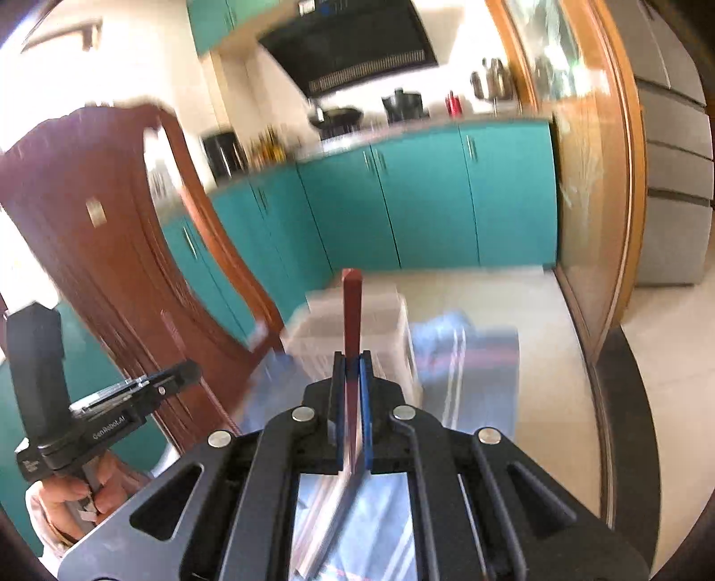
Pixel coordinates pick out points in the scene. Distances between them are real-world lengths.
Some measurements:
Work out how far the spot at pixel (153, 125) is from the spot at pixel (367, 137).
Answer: Straight line: 103.7 centimeters.
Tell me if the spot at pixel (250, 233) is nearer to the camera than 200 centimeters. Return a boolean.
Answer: true
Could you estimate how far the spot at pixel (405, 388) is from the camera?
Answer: That's 31.5 centimeters.
